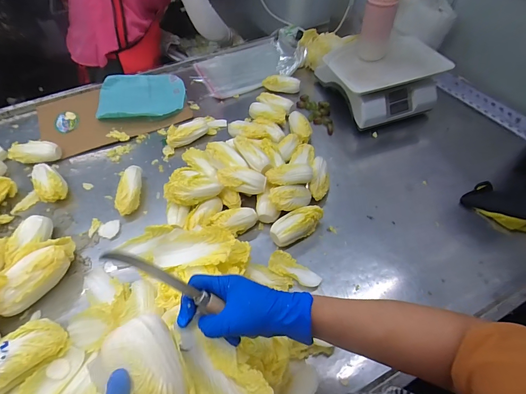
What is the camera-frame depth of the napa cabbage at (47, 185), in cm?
73.6
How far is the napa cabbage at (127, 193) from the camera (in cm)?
72.2
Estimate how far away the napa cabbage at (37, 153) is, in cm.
80.5
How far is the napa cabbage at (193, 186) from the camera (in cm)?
65.6
